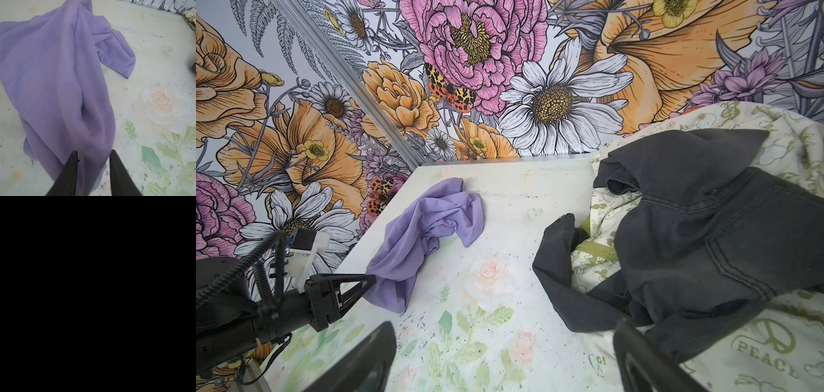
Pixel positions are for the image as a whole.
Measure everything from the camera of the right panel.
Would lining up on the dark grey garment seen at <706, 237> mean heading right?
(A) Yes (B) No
A
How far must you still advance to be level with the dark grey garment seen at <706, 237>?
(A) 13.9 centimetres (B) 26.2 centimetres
A
